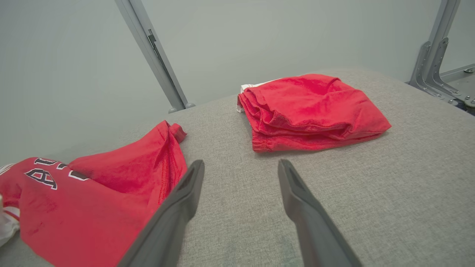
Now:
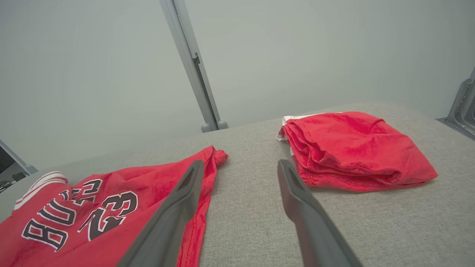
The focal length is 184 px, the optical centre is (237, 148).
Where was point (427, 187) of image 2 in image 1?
[381, 139]
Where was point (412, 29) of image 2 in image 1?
out of view
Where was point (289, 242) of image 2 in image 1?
[244, 209]
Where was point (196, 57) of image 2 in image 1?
[150, 34]
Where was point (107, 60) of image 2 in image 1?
[50, 45]
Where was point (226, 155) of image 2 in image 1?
[182, 131]
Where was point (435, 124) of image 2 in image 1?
[392, 81]
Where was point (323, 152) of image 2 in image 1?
[273, 112]
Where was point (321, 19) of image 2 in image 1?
out of view
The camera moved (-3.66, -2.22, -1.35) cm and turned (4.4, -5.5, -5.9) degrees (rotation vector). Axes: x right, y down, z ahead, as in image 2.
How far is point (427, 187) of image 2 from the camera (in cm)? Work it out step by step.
Same point in image 1: (381, 139)
Lens distortion: too large to triangulate
Estimated depth ≈ 20.6 cm
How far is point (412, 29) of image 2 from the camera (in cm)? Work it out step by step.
Same point in image 1: out of view, so can't triangulate
Estimated depth ≈ 55.3 cm
